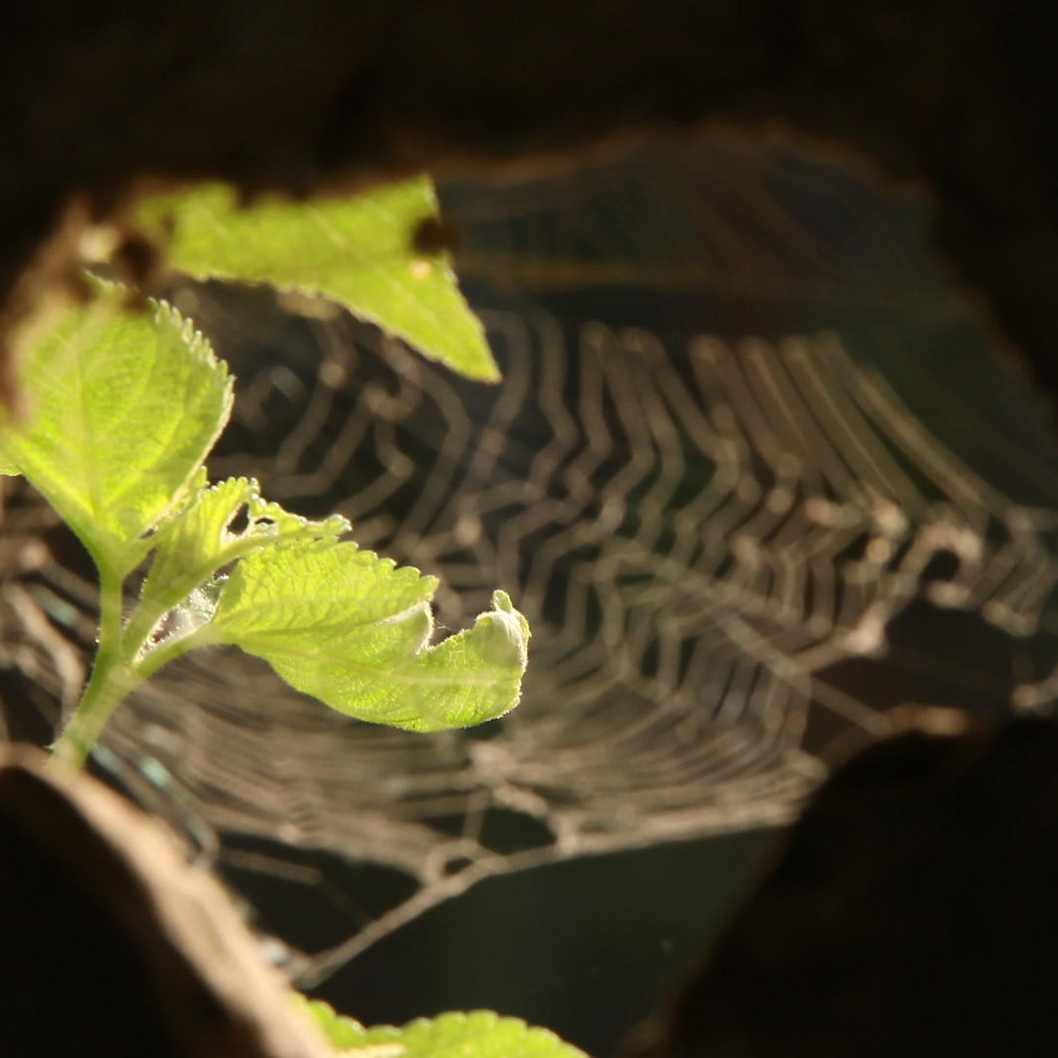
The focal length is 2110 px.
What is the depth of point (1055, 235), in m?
0.155
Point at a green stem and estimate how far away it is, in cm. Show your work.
Pixel: (100, 679)
Edges: (74, 769), (122, 575)
Size in the image = sqrt((122 - 74)**2 + (769 - 575)**2) = 200 px
True size ~ 1.6 cm
Distance = focal length * true size / size in the image = 2110 * 1.6 / 200 = 16.9 cm
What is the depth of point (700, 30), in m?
0.153
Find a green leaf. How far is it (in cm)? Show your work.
Pixel: (331, 258)
Edges: (147, 201), (479, 321)
Size in the image = sqrt((479 - 147)**2 + (321 - 201)**2) = 353 px
True size ~ 3.1 cm
Distance = focal length * true size / size in the image = 2110 * 3.1 / 353 = 18.5 cm
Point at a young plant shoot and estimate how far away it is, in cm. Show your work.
Pixel: (224, 529)
Edges: (165, 199), (321, 701)
Size in the image = sqrt((321 - 165)**2 + (701 - 199)**2) = 526 px
True size ~ 4.4 cm
Distance = focal length * true size / size in the image = 2110 * 4.4 / 526 = 17.7 cm
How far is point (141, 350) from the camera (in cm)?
17.0
